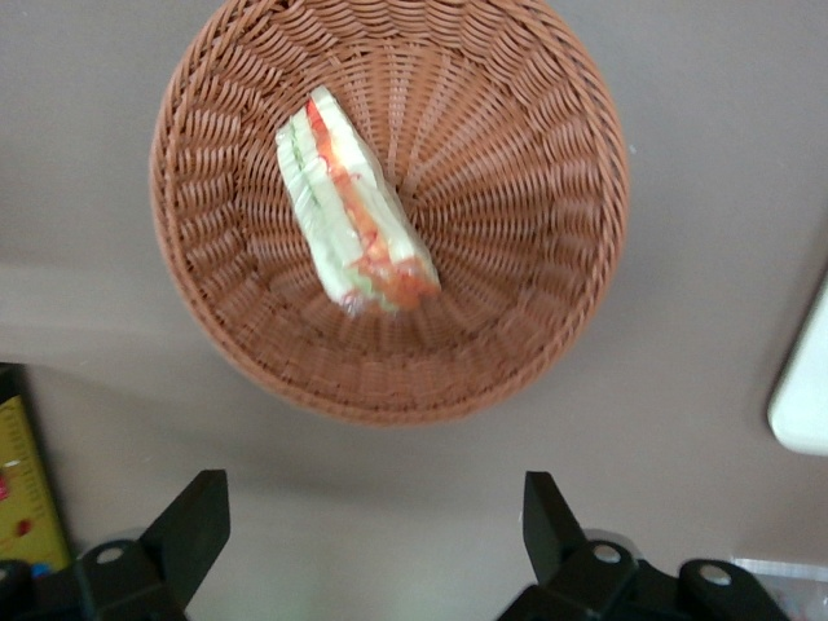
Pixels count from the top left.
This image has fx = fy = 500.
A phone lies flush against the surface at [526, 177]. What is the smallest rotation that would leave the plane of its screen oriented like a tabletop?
6 degrees.
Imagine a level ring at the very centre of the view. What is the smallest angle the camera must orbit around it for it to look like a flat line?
68 degrees.
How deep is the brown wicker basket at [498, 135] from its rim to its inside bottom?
1.8 inches.
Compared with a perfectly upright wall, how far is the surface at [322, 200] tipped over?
36 degrees.
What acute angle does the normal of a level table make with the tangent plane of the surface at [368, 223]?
36 degrees.
